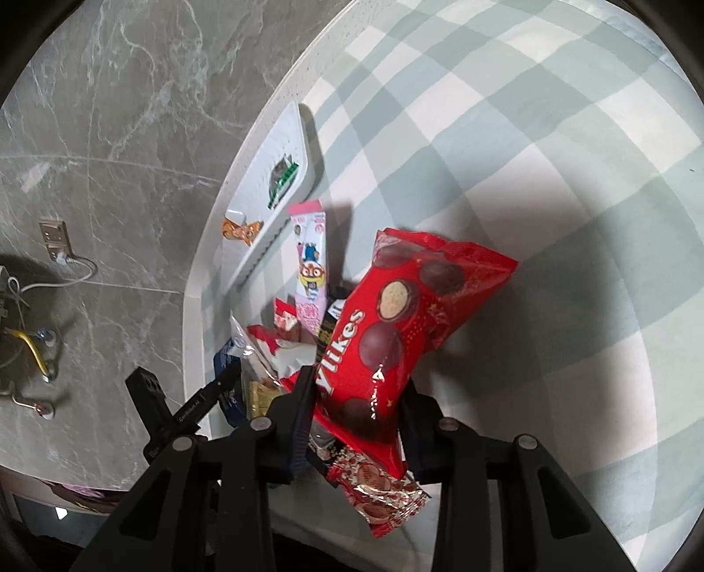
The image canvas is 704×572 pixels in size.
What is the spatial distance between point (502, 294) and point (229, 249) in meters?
0.422

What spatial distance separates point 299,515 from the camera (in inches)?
8.99

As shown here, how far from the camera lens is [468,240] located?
13.3 centimetres

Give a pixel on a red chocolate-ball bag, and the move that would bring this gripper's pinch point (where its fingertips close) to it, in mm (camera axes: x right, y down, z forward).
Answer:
[396, 317], offset (15, -31, -32)

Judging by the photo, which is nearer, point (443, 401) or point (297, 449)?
point (297, 449)

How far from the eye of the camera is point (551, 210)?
9.6cm

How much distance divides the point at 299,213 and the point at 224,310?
372 mm

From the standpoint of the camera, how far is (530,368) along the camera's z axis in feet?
0.331

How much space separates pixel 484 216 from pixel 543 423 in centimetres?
10.8

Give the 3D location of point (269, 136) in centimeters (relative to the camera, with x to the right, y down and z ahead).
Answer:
(-12.7, -26.0, 34.7)

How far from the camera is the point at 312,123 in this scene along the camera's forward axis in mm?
295

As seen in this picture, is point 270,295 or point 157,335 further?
point 157,335

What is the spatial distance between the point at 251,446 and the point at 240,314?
14.89 inches

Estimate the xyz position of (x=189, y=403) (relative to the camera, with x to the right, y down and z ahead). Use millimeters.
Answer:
(-189, 117, 257)

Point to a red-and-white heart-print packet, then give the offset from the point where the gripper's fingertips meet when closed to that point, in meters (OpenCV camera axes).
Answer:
(378, 492), offset (0.016, 0.083, 0.010)

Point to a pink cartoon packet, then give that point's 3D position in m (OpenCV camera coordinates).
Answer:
[310,268], at (-0.030, -0.025, 0.195)

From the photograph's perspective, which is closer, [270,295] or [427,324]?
[427,324]

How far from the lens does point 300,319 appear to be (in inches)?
8.62

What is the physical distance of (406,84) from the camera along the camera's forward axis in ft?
0.565

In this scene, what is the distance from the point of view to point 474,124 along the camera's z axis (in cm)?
12.8
